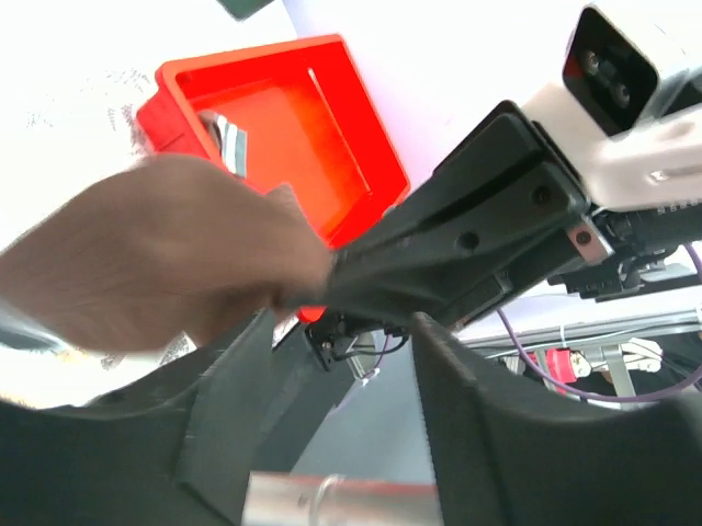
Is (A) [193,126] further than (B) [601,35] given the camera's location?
Yes

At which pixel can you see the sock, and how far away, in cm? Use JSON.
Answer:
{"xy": [154, 263], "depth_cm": 15.2}

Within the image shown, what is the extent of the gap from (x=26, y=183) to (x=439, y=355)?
37.0 cm

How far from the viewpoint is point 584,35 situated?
0.155 metres

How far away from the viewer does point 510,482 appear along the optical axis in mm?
62

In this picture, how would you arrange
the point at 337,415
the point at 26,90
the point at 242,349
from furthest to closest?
the point at 337,415
the point at 26,90
the point at 242,349

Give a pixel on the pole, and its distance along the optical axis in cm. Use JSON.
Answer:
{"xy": [329, 499], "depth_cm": 14.2}

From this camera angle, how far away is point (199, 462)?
8.1 centimetres

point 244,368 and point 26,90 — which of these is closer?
point 244,368

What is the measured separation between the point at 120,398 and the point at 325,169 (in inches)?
26.18

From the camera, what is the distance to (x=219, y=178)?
165 millimetres

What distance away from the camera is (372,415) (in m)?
0.652

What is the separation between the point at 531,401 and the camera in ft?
0.239

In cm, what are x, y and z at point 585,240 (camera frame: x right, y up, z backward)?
(9.9, 1.1, -17.3)

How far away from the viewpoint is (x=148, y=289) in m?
0.155

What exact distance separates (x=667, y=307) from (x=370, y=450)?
548 mm

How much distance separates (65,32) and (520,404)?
1.629 ft

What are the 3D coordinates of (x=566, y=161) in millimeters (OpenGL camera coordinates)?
(91, 43, -174)

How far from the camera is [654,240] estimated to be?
0.216m
